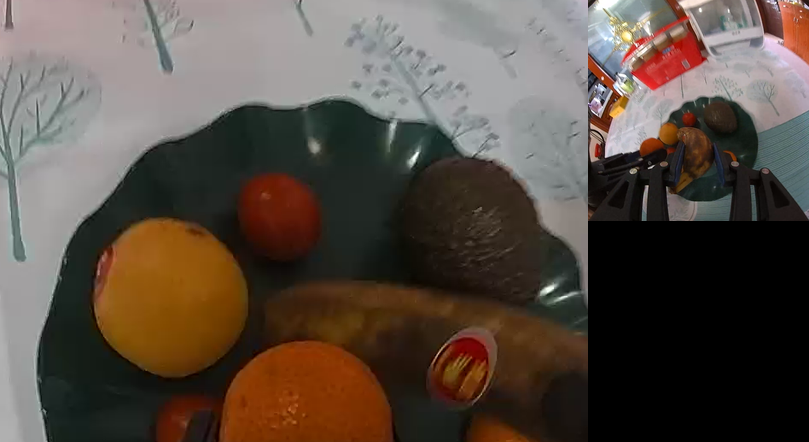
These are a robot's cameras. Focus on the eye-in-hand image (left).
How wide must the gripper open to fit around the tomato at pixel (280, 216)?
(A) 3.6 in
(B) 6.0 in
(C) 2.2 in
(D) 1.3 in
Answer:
(D) 1.3 in
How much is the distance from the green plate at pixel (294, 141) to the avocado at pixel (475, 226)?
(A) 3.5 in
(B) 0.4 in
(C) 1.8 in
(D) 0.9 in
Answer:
(A) 3.5 in
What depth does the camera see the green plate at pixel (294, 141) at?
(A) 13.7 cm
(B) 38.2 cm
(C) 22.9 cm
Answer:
(C) 22.9 cm
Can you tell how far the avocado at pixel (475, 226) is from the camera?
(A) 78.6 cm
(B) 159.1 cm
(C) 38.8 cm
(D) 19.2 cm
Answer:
(D) 19.2 cm
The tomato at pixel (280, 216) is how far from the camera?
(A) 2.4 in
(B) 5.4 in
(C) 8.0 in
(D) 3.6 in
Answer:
(C) 8.0 in
